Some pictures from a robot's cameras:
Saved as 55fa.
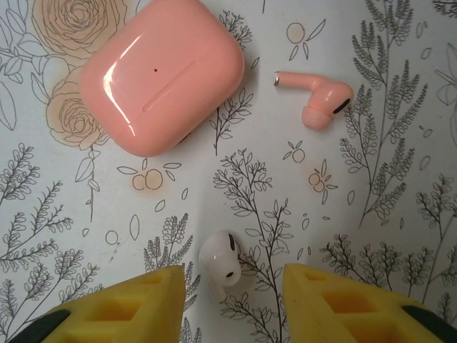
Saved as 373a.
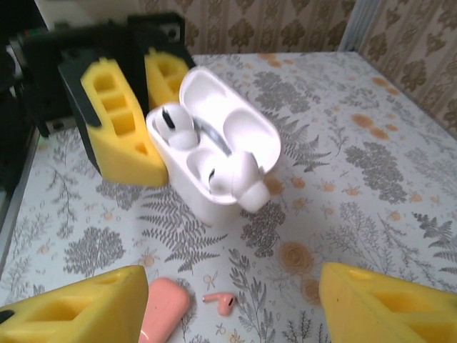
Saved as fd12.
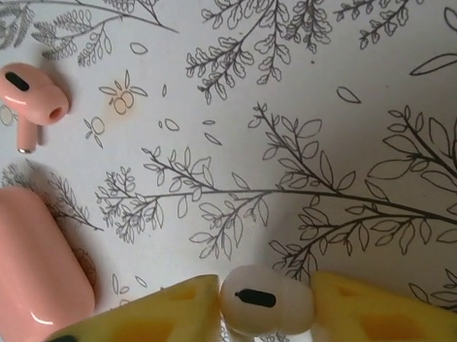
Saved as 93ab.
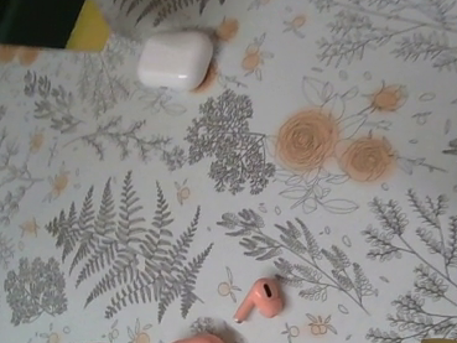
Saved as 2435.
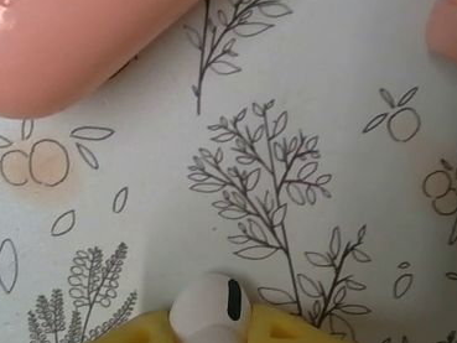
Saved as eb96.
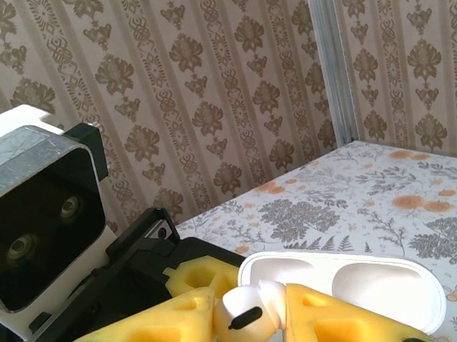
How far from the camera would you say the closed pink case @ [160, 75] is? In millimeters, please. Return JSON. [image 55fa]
{"estimate_mm": 97}

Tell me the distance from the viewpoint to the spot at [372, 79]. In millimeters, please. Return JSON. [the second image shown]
{"estimate_mm": 637}

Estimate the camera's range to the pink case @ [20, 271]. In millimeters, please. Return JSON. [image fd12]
{"estimate_mm": 131}

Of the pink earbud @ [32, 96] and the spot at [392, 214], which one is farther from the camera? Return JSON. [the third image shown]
{"estimate": "pink earbud @ [32, 96]"}

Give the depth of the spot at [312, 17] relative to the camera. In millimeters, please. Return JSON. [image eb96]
{"estimate_mm": 748}

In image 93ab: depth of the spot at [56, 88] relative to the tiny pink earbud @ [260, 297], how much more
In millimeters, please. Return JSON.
{"estimate_mm": 179}

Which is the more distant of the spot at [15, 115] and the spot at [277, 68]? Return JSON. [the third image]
{"estimate": "spot at [15, 115]"}

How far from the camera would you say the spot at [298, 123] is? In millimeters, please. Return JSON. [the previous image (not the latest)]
{"estimate_mm": 86}

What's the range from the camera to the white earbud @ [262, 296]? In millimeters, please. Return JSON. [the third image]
{"estimate_mm": 82}

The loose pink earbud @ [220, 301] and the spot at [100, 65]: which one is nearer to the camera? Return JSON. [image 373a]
{"estimate": "spot at [100, 65]"}

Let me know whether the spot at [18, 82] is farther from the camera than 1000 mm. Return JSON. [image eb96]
{"estimate": false}

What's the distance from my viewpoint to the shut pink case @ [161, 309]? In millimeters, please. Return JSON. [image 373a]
{"estimate_mm": 258}

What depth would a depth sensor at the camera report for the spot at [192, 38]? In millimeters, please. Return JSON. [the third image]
{"estimate_mm": 96}

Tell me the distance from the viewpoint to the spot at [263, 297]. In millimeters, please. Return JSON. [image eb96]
{"estimate_mm": 84}

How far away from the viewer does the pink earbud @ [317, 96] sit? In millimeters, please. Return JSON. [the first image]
{"estimate_mm": 110}

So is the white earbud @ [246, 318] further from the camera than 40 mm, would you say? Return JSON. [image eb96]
{"estimate": true}

